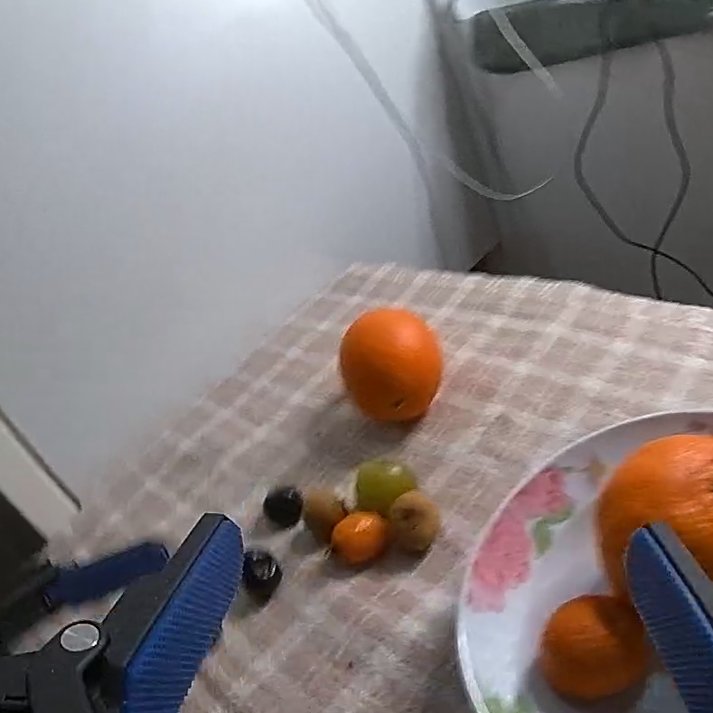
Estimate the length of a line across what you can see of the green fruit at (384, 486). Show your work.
Real size: about 2.8 cm
Edge pixels: (379, 514), (390, 460)
Size in pixels = sqrt((390 - 379)^2 + (514 - 460)^2) = 55 px
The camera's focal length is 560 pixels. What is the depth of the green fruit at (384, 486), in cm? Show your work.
Distance = focal length * real size / size in pixels = 560 * 2.8 / 55 = 28.5 cm
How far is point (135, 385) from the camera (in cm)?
42.2
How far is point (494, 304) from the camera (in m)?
0.412
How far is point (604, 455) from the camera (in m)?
0.240
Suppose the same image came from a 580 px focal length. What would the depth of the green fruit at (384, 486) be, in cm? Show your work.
Distance = focal length * real size / size in pixels = 580 * 2.8 / 55 = 29.5 cm
